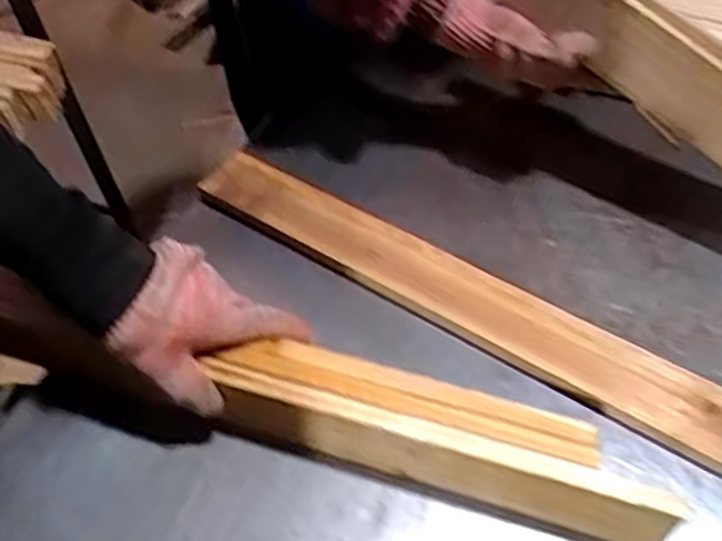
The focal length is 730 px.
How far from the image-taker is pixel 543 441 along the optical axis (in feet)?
1.479

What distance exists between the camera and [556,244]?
0.616 meters

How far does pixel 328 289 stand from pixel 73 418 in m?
0.216

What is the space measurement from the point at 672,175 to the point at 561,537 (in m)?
0.341

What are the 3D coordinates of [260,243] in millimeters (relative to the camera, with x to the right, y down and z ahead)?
(-88, -24, 639)

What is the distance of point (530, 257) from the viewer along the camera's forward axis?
61.5 cm

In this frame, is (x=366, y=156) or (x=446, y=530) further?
(x=366, y=156)

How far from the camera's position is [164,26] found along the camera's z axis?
6.658ft

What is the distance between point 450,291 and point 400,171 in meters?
0.139

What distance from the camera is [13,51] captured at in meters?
1.065

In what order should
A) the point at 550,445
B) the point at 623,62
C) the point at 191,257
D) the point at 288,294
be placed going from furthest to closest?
the point at 288,294 → the point at 623,62 → the point at 191,257 → the point at 550,445

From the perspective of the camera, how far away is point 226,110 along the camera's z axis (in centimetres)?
185.2

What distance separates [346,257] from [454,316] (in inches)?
4.12

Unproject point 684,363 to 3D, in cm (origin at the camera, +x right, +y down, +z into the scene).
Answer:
(24.8, 7.1, 54.4)

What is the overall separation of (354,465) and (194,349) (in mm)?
135

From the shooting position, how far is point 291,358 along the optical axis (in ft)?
1.634

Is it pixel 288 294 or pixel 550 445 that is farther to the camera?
pixel 288 294

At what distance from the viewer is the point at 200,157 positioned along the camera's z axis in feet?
6.242

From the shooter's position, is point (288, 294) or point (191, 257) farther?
point (288, 294)

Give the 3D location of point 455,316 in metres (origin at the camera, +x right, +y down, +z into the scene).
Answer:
(0.075, 0.036, 0.571)

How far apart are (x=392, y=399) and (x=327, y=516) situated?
9.1 cm

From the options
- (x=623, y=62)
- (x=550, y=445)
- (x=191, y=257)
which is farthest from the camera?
(x=623, y=62)

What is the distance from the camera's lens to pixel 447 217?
2.114 ft
